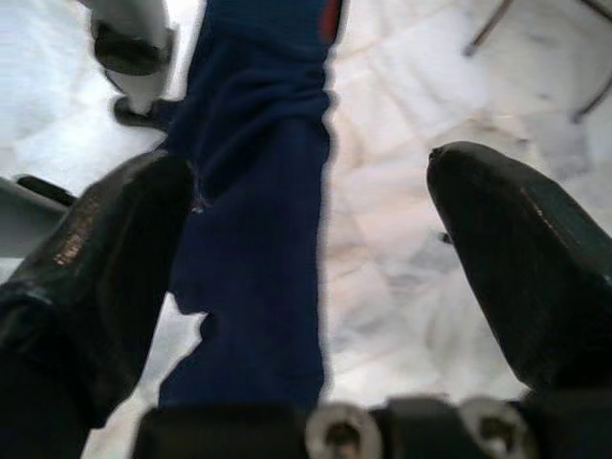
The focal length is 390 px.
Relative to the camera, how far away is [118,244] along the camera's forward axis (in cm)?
6.2

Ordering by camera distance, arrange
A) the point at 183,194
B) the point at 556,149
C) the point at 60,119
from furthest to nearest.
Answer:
the point at 556,149
the point at 60,119
the point at 183,194

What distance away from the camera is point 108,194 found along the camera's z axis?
67 millimetres

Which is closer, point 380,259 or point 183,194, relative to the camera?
point 183,194

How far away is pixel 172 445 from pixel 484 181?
6.7cm

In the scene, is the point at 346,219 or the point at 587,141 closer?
the point at 346,219

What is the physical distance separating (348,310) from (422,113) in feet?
1.73

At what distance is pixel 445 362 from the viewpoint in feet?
3.19

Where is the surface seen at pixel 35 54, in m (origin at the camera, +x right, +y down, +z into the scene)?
(-0.547, -0.340, 0.770)

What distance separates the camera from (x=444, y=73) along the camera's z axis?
1.00 m

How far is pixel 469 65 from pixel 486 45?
0.08 metres

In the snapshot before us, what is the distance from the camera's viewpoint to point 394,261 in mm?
948

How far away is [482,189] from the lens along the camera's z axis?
75 millimetres

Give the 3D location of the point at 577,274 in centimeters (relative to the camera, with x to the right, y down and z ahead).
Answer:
(3.9, 0.8, 5.6)

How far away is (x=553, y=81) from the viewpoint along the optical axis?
108.7cm

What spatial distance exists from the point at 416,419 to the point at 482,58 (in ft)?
3.88

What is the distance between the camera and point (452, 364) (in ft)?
3.20

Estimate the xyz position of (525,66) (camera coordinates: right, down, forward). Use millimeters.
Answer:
(607, -435, 1064)

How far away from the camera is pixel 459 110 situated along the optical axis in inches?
39.61

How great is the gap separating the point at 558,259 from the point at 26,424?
7.8 centimetres

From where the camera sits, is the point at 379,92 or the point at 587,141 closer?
the point at 379,92

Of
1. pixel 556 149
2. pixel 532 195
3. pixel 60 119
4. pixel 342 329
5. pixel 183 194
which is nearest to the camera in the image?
pixel 532 195

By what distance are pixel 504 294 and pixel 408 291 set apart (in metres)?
0.92
